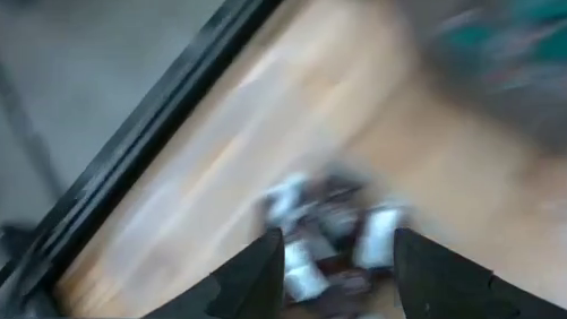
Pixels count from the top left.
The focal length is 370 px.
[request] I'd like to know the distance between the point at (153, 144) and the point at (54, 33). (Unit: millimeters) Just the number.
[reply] 2274
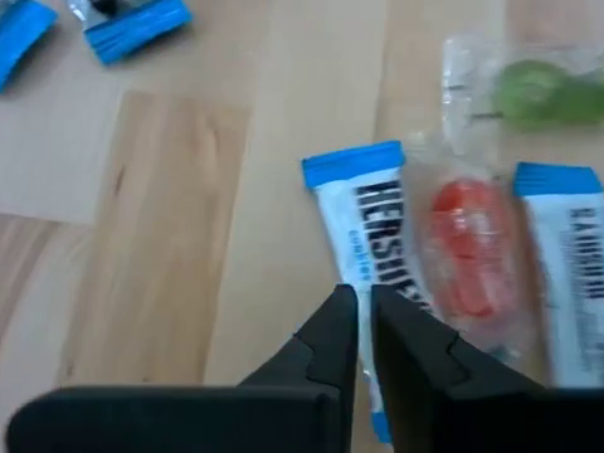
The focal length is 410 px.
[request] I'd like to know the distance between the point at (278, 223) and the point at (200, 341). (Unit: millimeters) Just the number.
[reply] 45
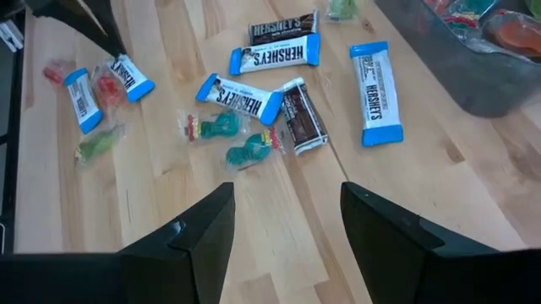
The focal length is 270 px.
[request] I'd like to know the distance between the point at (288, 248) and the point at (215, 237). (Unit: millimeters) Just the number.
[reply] 164
